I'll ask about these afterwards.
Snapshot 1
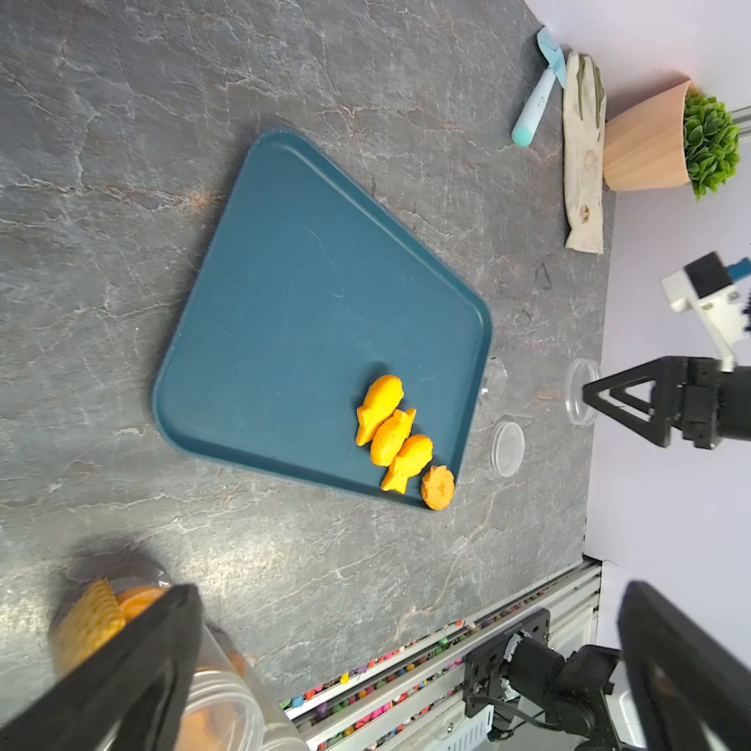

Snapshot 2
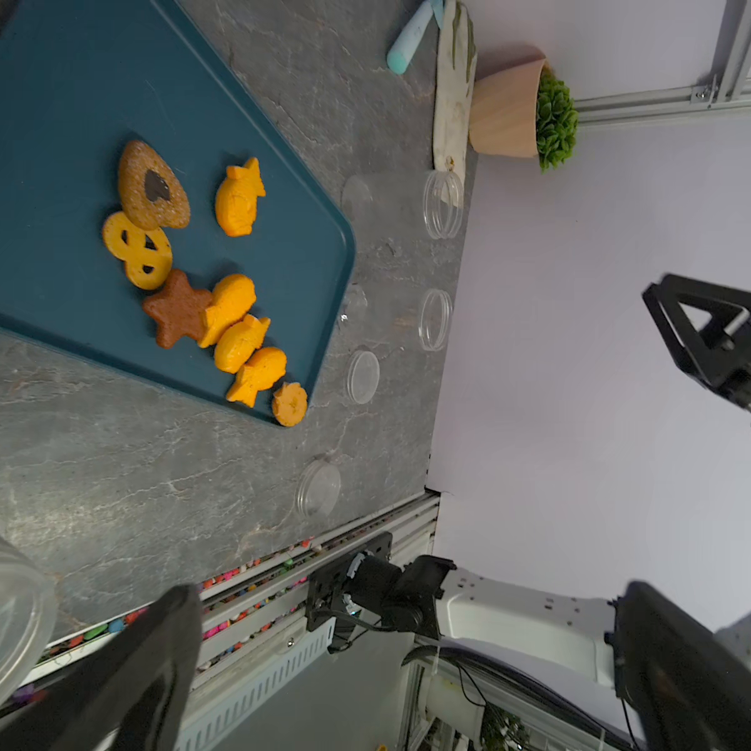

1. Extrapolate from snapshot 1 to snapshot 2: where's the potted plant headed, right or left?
left
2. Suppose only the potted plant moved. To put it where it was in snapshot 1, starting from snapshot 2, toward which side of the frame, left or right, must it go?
right
